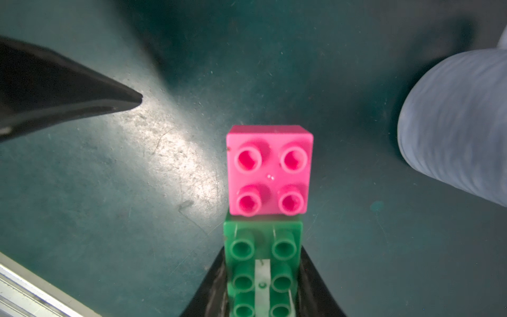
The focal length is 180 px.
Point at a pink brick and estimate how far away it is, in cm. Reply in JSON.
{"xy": [268, 151], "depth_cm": 6.7}
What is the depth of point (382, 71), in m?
0.155
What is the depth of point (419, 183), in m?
0.187
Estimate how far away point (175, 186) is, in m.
0.177
